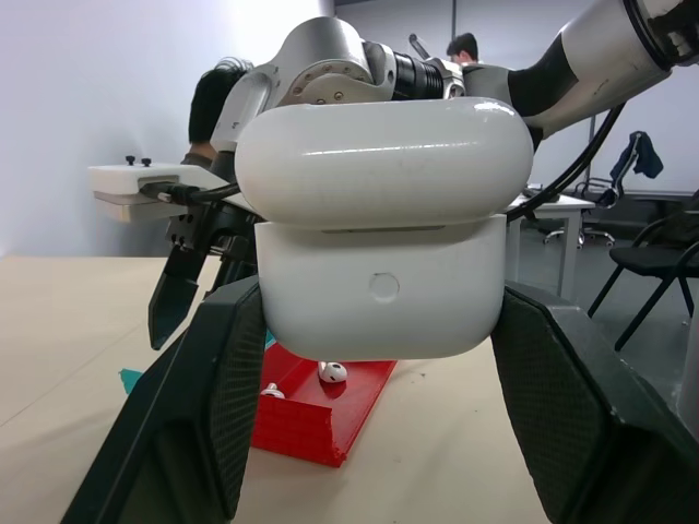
(1) Tell me: the spot at (362,119) or the spot at (414,450), which is nearer the camera?
Solution: the spot at (362,119)
(2) Compared with the spot at (427,284), is the spot at (364,78) closer to the camera? Write 1 for yes and 0 for no.
Solution: 0
(3) Could you figure out which of the spot at (614,58) and the spot at (611,474) is farther away?
Solution: the spot at (614,58)
(4) Quick check: how far is the spot at (427,284) from the spot at (611,474)?
Solution: 4.2 cm
(5) What is the distance between the camera and the spot at (510,118)?
Solution: 7.7 cm
(6) What's the as-the-crow-flies distance from the spot at (364,78) to the spot at (510,118)?
Solution: 18.7 cm
